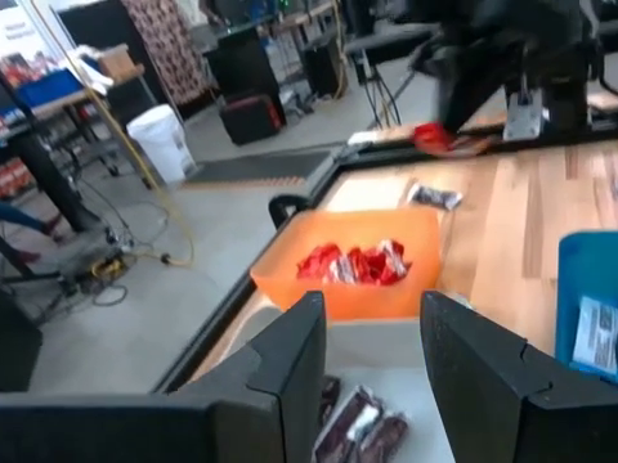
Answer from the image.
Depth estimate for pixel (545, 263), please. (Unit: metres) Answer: 0.41 meters from the camera.
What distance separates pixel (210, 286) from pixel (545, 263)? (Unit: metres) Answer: Somewhere around 2.13 meters.
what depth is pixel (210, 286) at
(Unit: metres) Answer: Roughly 2.36 meters from the viewpoint.
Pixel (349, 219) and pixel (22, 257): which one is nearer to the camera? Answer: Pixel (349, 219) is in front.
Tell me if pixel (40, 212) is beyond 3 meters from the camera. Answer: yes
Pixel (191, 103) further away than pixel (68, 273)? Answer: yes
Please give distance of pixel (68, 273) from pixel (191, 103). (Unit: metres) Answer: approx 3.52 meters
